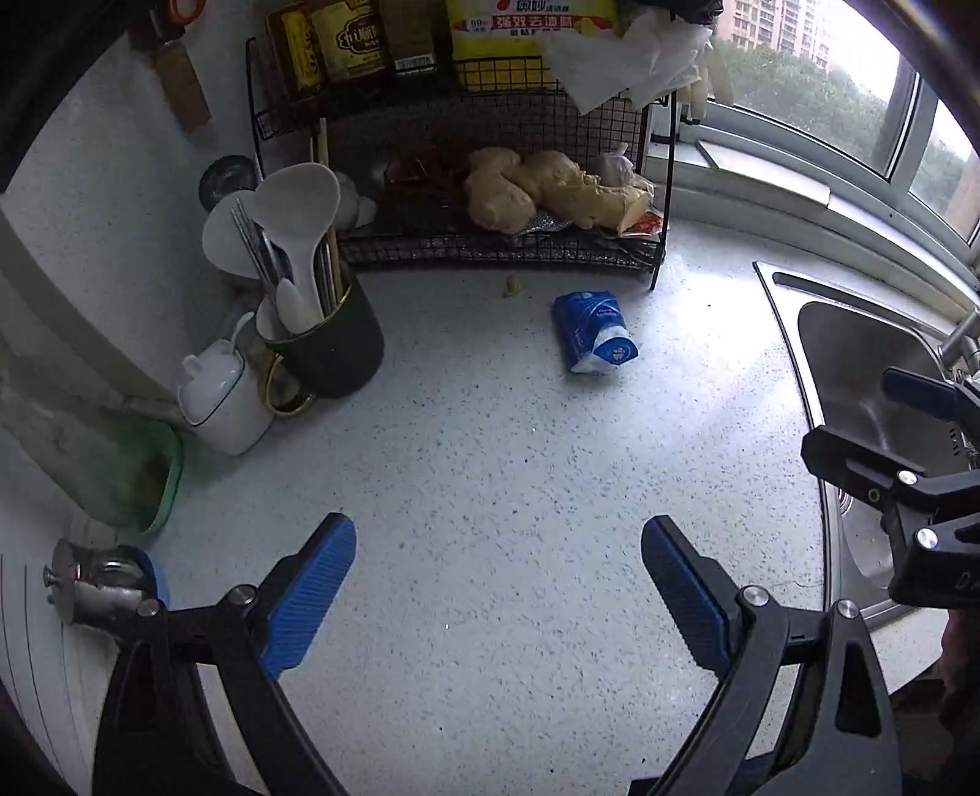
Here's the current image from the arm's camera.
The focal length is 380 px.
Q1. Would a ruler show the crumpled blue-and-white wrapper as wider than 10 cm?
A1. no

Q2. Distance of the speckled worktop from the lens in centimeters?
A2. 28.1 cm

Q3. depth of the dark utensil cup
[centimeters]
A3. 26.3 cm

